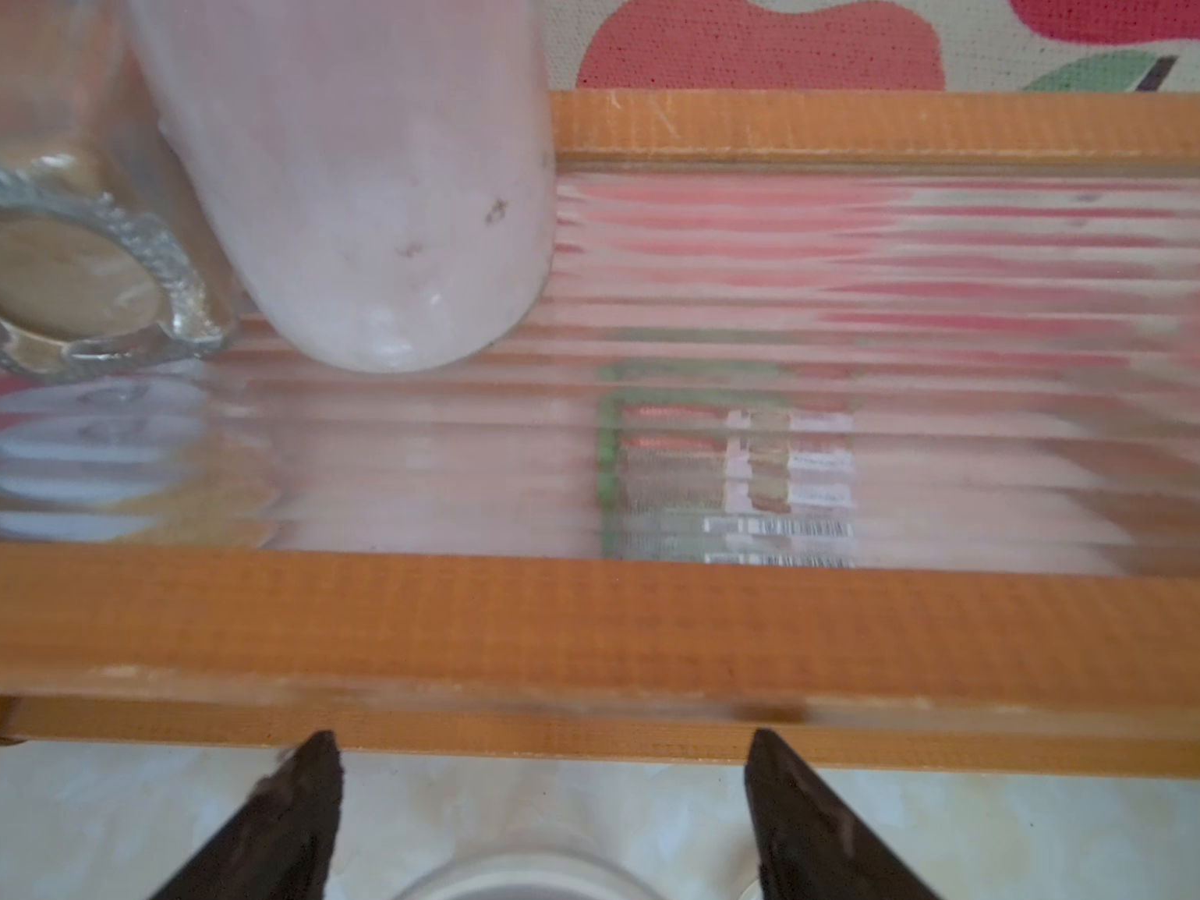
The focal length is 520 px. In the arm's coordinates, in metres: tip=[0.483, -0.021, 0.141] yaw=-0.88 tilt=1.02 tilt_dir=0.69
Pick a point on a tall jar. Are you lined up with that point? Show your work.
Tall jar: pixel (355, 125)
Where the gripper would land, going straight down: (547, 754)
Gap right in the image ≈ -0.026 m
Gap up in the image ≈ 0.066 m
Image right, in the arm's axes = (cos(yaw), sin(yaw)) = (cos(-0.88), sin(-0.88)) = (0.637, -0.771)
Image up, in the arm's axes = (-sin(yaw), cos(yaw)) = (0.771, 0.637)
Move = gap right × image right + gap up × image up = -0.026 × (0.637, -0.771) + 0.066 × (0.771, 0.637) = (0.034, 0.062) m
New position = tip + move = (0.483, -0.021) + (0.034, 0.062) = (0.517, 0.041) m
Distance to move = √(0.034² + 0.062²) = 0.071 m
Lined up (within 0.02 m)? 0.071 ≥ 0.02, so no
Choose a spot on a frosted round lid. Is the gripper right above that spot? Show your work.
Frosted round lid: pixel (537, 891)
Where the gripper would land, going straight down: (547, 754)
Gap right in the image ≈ -0.003 m
Gap up in the image ≈ -0.032 m
Image right, in the arm's axes = (cos(yaw), sin(yaw)) = (cos(-0.88), sin(-0.88)) = (0.637, -0.771)
Image up, in the arm's axes = (-sin(yaw), cos(yaw)) = (0.771, 0.637)
Move = gap right × image right + gap up × image up = -0.003 × (0.637, -0.771) + (-0.032) × (0.771, 0.637) = (-0.027, -0.018) m
New position = tip + move = (0.483, -0.021) + (-0.027, -0.018) = (0.456, -0.039) m
Distance to move = √((-0.027)² + (-0.018)²) = 0.032 m
Lined up (within 0.02 m)? 0.032 ≥ 0.02, so no
